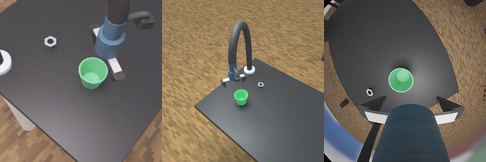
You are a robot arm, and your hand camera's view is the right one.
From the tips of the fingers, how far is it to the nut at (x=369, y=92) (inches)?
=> Estimated at 12.0 in.
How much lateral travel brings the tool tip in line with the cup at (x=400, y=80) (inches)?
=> 1.9 in left or so.
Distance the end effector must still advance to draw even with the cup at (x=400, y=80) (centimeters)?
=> 18.4 cm.
